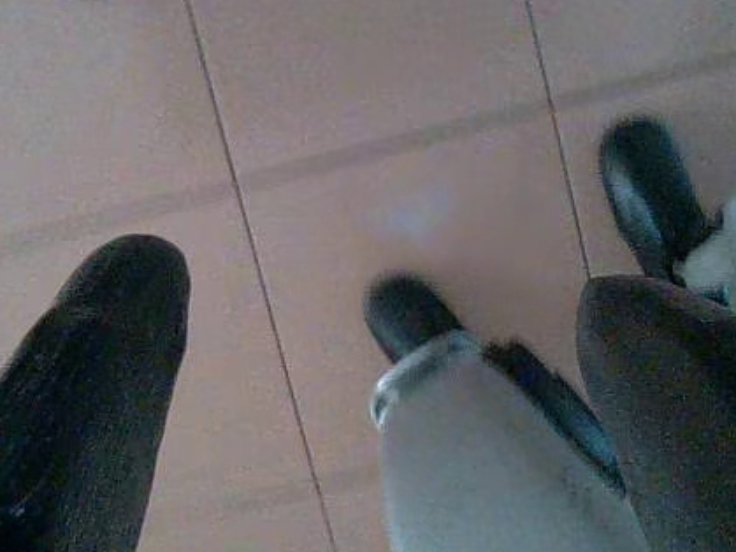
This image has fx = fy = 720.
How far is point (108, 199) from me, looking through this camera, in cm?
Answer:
65.0 cm
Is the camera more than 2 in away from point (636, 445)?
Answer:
yes
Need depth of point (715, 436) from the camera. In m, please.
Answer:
0.073 m
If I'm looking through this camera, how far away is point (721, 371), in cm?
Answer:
7.4 cm
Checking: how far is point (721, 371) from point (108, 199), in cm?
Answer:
64.5 cm
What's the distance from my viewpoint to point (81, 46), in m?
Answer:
0.627 m
